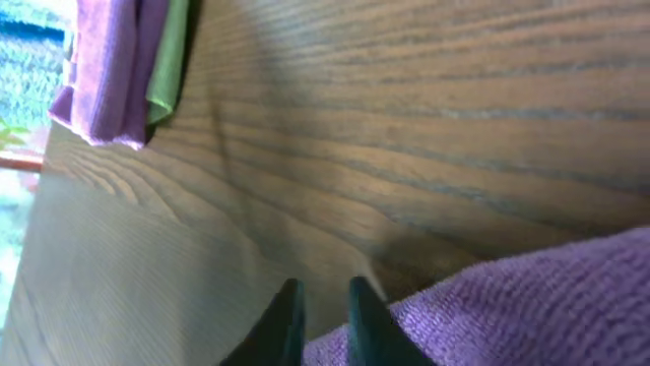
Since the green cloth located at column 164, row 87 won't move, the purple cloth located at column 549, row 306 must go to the left in the image to meet it.
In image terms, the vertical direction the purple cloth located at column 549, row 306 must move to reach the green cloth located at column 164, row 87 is up.
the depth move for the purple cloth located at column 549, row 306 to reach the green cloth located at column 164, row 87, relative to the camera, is farther
